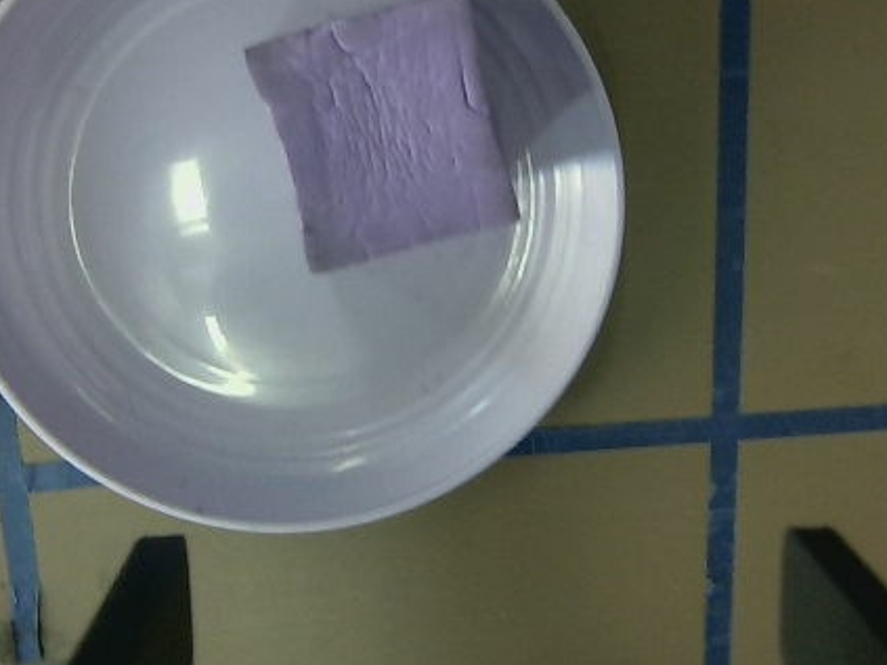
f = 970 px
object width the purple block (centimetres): 5.2
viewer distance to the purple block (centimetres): 24.4
